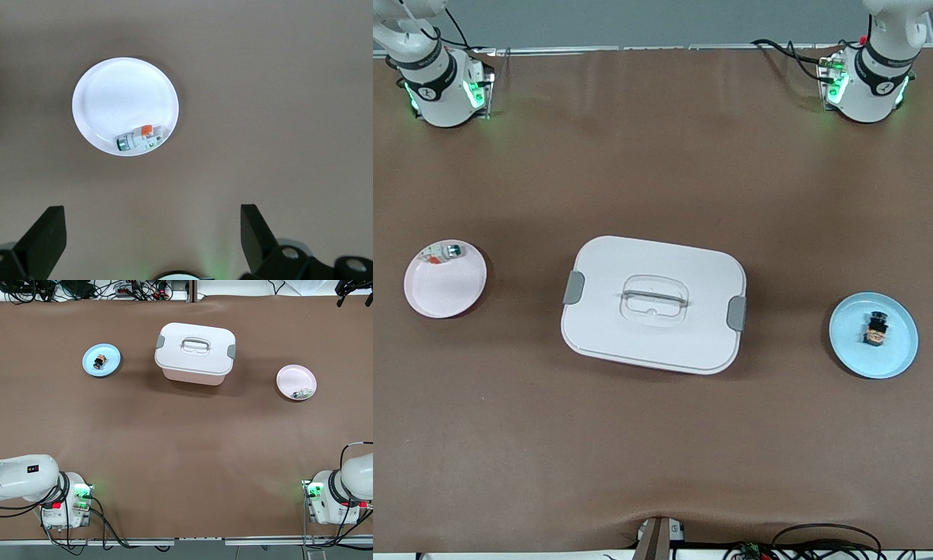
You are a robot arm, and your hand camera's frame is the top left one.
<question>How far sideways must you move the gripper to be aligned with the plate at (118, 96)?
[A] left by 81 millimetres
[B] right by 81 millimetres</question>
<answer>A</answer>
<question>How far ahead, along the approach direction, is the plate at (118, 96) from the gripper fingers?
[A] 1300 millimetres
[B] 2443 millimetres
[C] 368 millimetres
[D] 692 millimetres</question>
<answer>C</answer>
